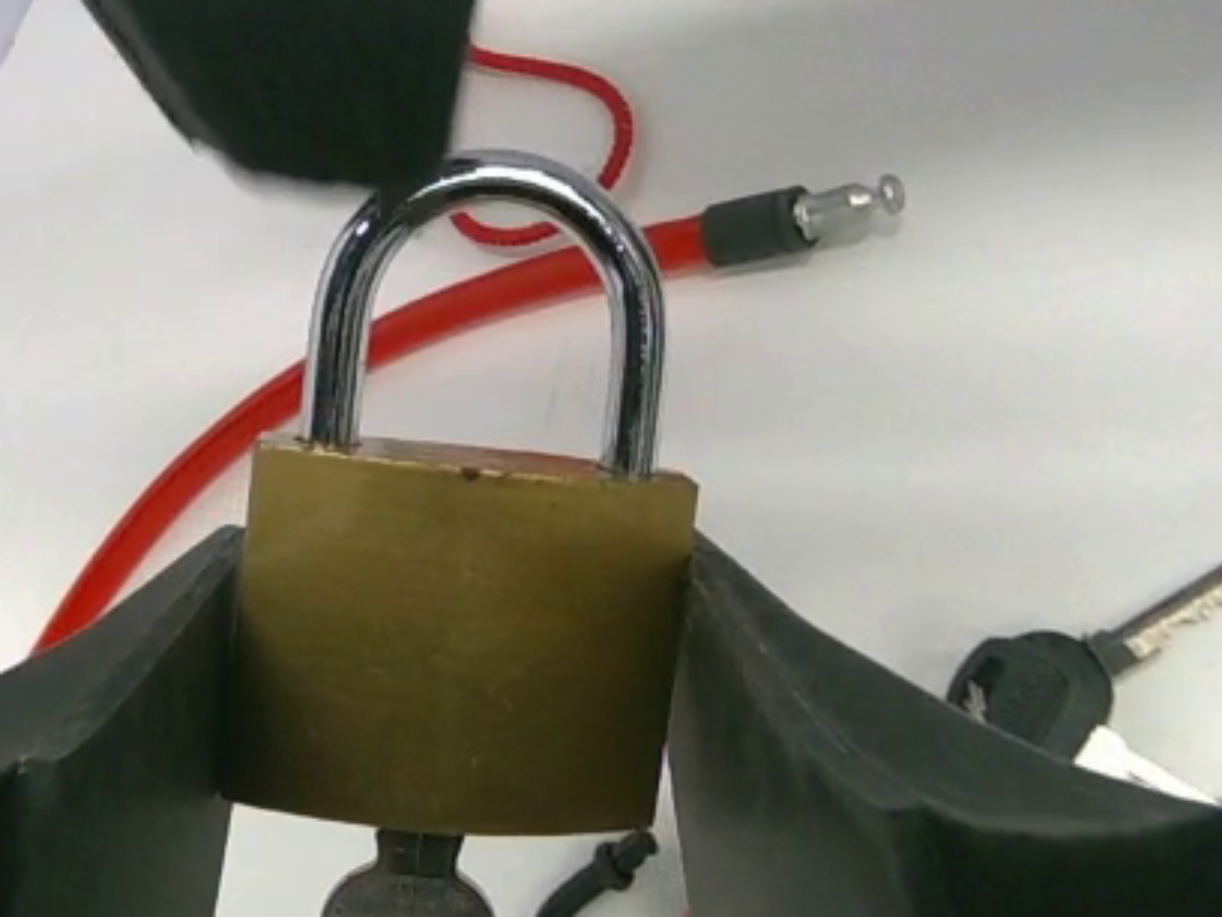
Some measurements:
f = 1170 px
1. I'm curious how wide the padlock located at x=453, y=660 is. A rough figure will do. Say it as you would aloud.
Five centimetres.
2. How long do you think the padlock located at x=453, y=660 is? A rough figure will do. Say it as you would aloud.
Seven centimetres.
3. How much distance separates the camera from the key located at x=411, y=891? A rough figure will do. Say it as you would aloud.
Twelve centimetres.
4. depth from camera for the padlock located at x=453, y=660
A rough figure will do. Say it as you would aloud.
Twelve centimetres.
